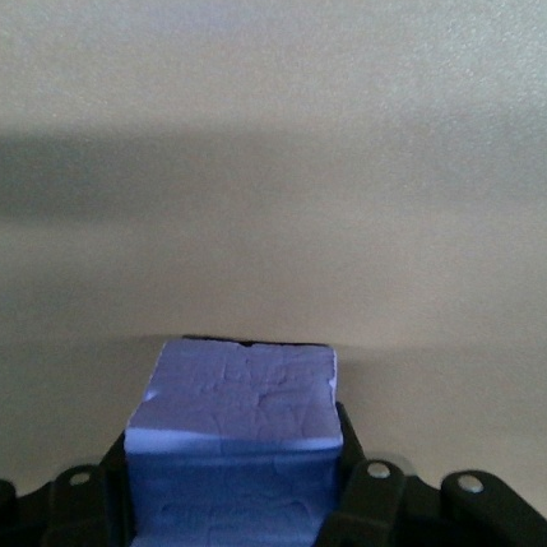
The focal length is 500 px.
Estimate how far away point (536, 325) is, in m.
0.169
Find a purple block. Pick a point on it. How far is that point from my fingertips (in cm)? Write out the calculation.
Where the fingertips would meet: pixel (242, 422), depth ≈ 16.4 cm
Purple block: pixel (233, 437), depth ≈ 11.7 cm
Ahead = object depth − fingertip depth = 11.7 − 16.4 = -4.7 cm
Right of the fingertips ≈ 0.1 cm
Down from the fingertips ≈ -1.3 cm
Total distance = √(ahead² + right² + down²) = √((-4.7)² + 0.1² + (-1.3)²) = 4.9 cm
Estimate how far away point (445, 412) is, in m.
0.180
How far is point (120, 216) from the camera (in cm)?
16.6
